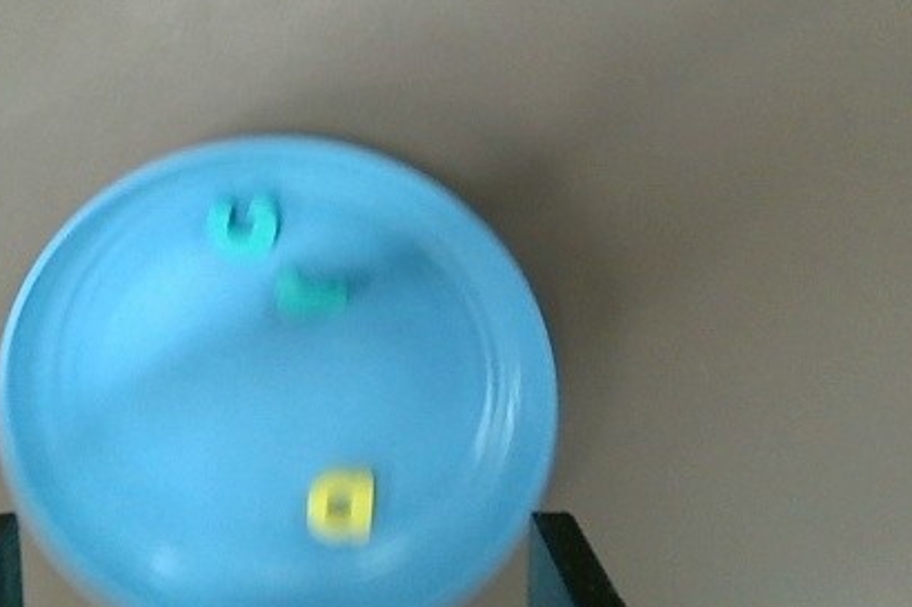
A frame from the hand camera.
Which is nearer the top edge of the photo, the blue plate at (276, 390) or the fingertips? the blue plate at (276, 390)
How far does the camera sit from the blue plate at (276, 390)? 32.2 centimetres
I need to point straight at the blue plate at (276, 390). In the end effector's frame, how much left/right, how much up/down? 1.0 centimetres left; 2.0 centimetres down
